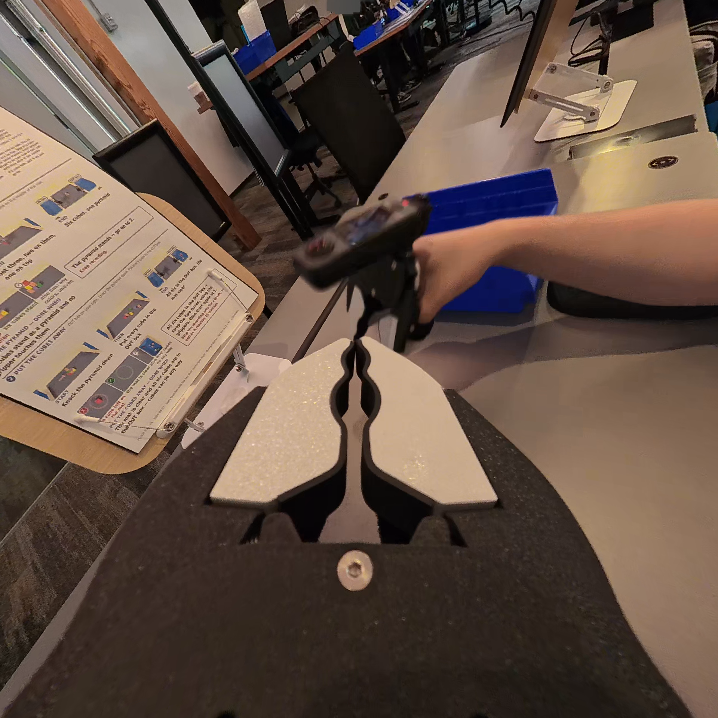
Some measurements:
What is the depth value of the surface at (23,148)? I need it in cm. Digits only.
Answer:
37.0
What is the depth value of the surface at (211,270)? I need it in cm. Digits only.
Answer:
46.5
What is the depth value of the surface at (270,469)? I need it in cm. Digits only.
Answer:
7.0
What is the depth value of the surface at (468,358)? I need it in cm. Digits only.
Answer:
43.2
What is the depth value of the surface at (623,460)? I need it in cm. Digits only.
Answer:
29.2
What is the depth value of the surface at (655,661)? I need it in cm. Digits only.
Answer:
21.7
